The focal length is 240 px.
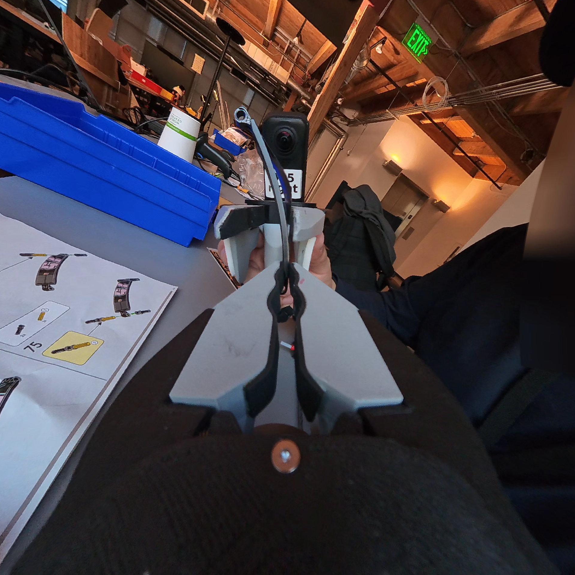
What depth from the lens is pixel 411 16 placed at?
3.001m

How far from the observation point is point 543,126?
3732 mm

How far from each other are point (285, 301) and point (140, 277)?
18.4 cm

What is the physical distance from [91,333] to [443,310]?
1.342 ft

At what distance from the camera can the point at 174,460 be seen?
0.161 ft

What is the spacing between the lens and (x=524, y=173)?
4232mm

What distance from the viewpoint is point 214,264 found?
432 millimetres

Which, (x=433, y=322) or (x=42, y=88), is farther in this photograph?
(x=42, y=88)

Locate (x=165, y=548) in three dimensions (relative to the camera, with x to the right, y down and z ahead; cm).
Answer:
(-2.0, 4.2, 3.9)

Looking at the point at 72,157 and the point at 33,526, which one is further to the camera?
the point at 72,157

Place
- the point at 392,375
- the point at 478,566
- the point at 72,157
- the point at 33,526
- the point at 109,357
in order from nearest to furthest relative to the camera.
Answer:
the point at 478,566, the point at 392,375, the point at 33,526, the point at 109,357, the point at 72,157

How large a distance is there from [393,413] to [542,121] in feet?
19.352

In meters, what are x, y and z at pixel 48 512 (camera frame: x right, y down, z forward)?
(-0.120, 0.113, 0.123)

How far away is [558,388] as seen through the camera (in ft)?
0.708

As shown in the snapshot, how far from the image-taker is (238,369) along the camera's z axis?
0.237ft

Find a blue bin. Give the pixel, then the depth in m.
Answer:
(108, 172), 0.349 m

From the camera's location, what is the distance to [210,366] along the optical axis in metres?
0.073

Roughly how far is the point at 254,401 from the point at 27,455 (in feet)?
0.505

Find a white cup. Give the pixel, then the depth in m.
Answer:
(180, 135), 0.552 m
